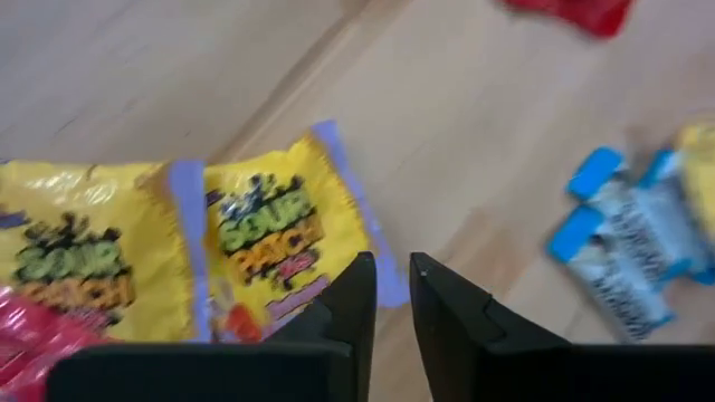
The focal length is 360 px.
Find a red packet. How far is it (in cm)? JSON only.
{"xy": [597, 16], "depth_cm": 18.8}
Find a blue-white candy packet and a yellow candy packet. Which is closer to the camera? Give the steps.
Blue-white candy packet: at (582, 246), depth ≈ 18.2 cm
Yellow candy packet: at (103, 223), depth ≈ 11.5 cm
Compare the depths: 11.5 < 18.2
Closer: yellow candy packet
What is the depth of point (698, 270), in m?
0.21
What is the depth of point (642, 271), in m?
0.19
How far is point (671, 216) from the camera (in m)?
0.20
